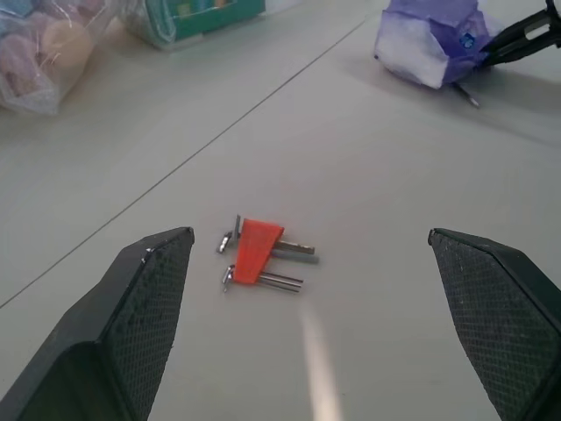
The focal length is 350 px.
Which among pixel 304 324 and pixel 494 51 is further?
pixel 494 51

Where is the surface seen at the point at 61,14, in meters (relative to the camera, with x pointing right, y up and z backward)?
(-0.241, 0.221, -0.373)

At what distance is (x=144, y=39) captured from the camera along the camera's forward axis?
476 mm

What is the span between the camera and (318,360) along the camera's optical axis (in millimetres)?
191

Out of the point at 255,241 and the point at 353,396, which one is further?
the point at 255,241

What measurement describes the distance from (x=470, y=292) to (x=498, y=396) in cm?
2.2

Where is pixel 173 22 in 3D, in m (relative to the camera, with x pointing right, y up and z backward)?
(-0.138, 0.246, -0.434)

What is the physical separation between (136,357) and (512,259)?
78 millimetres

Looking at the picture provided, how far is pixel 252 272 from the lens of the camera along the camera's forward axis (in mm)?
227

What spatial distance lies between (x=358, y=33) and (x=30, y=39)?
1.281 ft

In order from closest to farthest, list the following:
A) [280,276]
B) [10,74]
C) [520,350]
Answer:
[520,350]
[280,276]
[10,74]

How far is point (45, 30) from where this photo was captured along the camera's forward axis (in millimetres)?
354

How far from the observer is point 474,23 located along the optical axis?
36.3 centimetres

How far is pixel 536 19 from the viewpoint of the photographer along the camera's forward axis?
1.097 feet

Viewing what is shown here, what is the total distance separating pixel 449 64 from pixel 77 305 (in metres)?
0.381

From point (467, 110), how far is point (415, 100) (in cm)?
5.1

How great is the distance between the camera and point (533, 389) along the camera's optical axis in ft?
0.203

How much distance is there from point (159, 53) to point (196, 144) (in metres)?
0.219

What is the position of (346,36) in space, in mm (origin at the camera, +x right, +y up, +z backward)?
(89, 247, -471)

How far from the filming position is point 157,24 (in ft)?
1.408

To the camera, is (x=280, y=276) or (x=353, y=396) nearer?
(x=353, y=396)

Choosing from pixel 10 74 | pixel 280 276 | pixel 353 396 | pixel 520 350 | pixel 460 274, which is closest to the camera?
pixel 520 350

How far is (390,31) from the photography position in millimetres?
371
